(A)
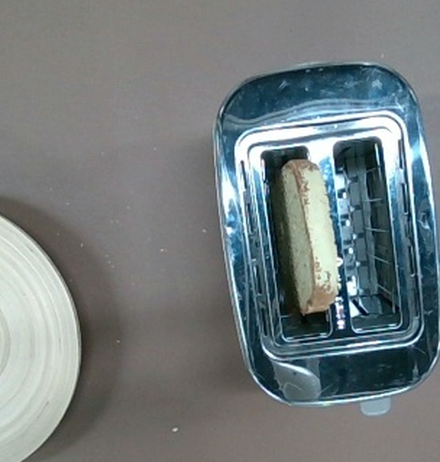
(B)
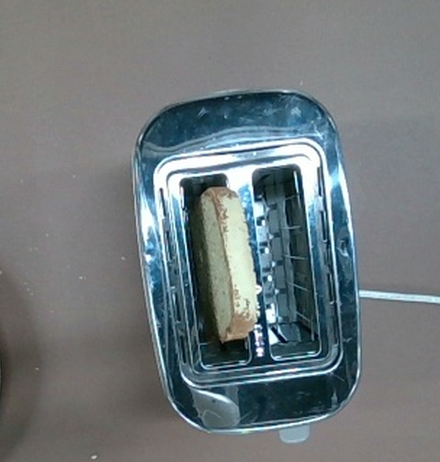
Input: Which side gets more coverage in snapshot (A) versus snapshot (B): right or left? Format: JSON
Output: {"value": "left"}
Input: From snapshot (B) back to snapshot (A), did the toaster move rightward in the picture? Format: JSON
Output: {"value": "yes"}
